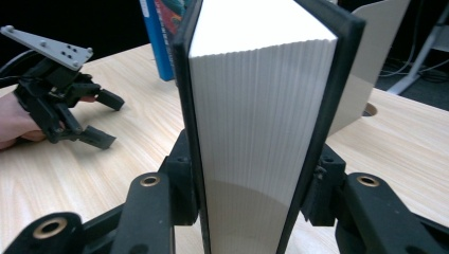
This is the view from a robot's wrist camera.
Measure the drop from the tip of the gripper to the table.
148 mm
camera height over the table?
225 mm
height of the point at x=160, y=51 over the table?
62 mm
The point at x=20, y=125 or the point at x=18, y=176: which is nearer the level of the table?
the point at x=18, y=176
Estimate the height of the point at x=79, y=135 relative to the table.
37 mm
